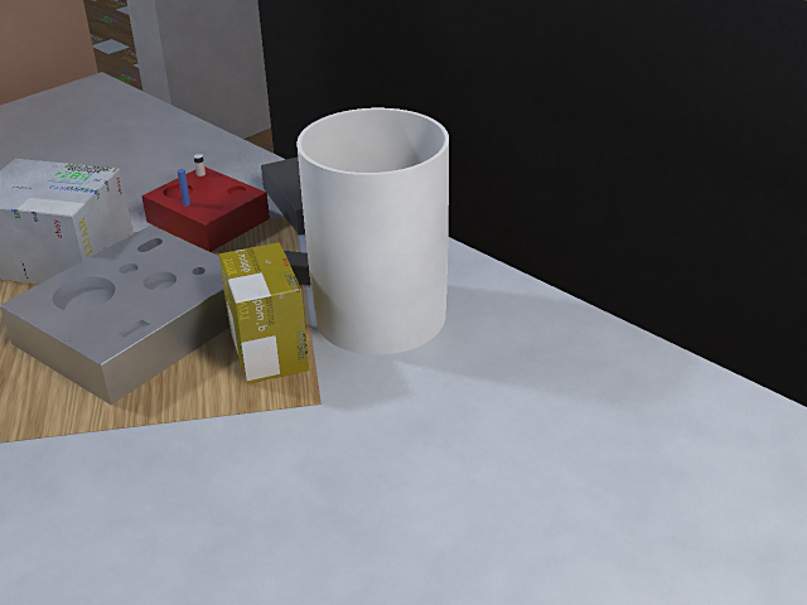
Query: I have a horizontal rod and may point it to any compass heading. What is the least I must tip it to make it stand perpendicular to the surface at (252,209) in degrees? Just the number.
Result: 0
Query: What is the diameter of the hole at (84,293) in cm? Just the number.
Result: 4.5
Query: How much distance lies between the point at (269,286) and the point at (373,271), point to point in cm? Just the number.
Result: 7.2
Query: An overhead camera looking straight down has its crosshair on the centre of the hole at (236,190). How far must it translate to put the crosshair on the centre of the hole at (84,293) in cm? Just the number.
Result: 19.3
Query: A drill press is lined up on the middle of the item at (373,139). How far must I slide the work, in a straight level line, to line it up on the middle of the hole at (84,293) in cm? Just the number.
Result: 21.9
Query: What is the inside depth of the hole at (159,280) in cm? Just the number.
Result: 0.7
